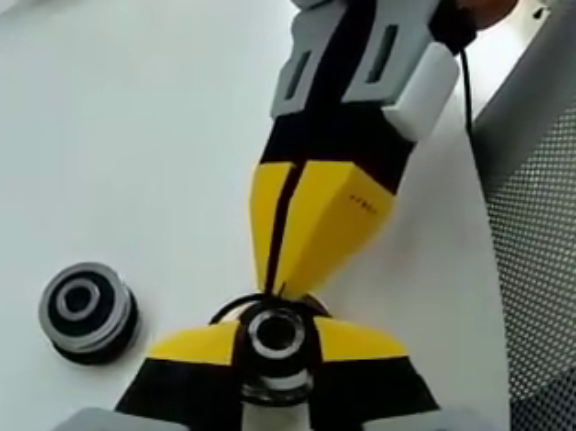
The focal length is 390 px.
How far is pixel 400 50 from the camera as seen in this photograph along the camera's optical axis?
0.115 m

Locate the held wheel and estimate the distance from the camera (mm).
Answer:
[276, 340], 133 mm

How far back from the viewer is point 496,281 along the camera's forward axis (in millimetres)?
156

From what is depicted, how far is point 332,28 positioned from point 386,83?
5.3cm

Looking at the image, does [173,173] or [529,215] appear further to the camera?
[173,173]

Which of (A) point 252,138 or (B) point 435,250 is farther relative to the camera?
(A) point 252,138

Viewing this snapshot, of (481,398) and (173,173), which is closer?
(481,398)

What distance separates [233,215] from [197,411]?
0.422ft

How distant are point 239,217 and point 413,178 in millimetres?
95

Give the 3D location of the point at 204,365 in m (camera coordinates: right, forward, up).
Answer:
(-0.020, 0.090, -0.038)

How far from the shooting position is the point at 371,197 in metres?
0.120

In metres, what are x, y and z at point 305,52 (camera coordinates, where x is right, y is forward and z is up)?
(0.008, 0.158, 0.070)

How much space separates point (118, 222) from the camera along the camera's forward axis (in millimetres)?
192

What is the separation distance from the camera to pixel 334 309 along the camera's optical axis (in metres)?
0.157

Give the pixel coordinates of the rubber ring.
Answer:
(237, 305)

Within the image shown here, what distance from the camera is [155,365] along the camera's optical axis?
3.36 inches

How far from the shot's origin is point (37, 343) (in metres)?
0.145

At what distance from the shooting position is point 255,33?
0.338 meters
